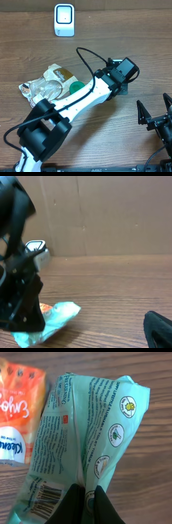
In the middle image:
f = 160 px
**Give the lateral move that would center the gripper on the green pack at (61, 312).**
left: 0.017 meters

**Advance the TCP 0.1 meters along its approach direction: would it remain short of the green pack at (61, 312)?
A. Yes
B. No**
A

